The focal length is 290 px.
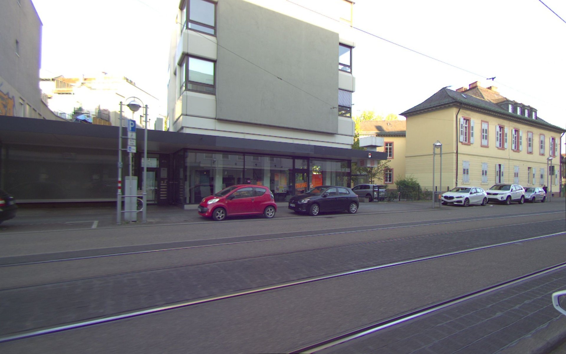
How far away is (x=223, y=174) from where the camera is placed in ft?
66.0

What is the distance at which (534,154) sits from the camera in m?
37.1

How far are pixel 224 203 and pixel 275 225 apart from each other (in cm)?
297

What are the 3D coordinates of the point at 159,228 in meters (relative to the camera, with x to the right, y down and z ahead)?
(-4.07, 1.52, 9.38)

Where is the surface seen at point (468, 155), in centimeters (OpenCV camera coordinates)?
(1842, -232, 2922)

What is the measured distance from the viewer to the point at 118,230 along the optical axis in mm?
8861

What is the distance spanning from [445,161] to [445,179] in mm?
1674

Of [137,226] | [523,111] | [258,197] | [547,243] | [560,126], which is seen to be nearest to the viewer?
[547,243]

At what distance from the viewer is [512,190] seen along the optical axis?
2520 cm

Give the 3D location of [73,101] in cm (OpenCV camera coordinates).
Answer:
(-2856, -1015, 3925)

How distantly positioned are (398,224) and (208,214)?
727 centimetres

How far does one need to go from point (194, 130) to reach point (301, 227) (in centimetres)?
919

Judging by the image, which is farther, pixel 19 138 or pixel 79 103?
pixel 79 103

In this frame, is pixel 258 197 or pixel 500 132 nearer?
pixel 258 197

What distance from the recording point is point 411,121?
31.6m

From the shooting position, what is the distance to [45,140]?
14.4m

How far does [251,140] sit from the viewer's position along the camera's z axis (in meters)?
15.4

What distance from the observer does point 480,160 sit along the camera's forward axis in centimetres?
3046

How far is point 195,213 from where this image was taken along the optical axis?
524 inches

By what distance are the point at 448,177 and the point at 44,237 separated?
98.5 ft

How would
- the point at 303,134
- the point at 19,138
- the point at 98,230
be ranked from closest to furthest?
the point at 98,230 < the point at 19,138 < the point at 303,134

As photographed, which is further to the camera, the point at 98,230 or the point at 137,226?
the point at 137,226

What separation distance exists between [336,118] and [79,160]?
52.1ft
